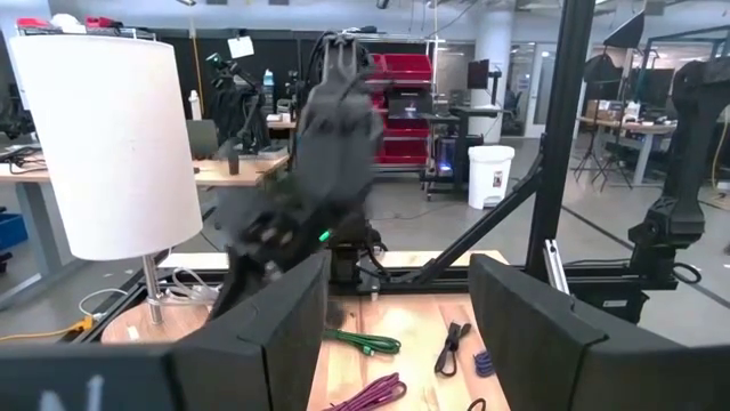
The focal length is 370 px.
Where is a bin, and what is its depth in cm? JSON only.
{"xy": [491, 158], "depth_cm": 351.9}
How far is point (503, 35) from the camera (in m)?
4.659
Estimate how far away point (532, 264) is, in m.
0.697
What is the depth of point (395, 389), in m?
0.467
